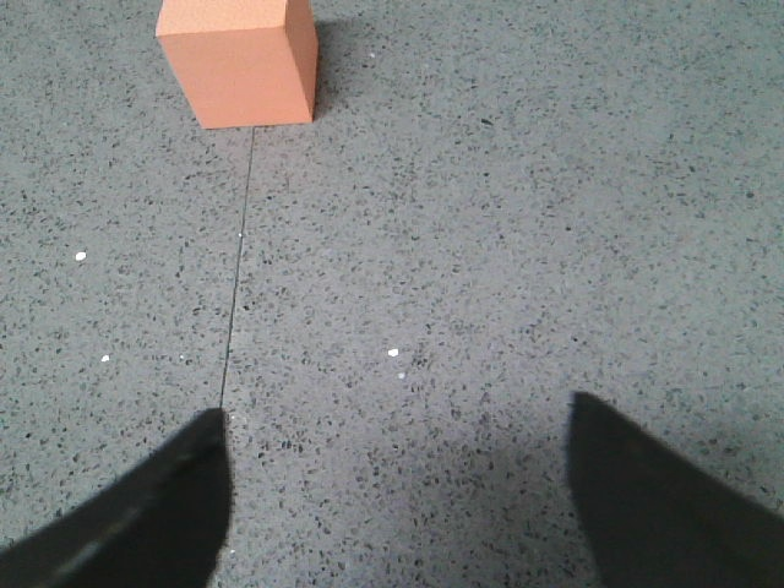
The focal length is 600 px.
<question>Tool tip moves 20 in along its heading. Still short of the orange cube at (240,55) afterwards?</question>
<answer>no</answer>
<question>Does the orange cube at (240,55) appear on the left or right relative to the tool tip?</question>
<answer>left</answer>
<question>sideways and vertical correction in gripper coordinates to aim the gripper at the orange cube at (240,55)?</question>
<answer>left by 2.9 in, up by 2.7 in</answer>
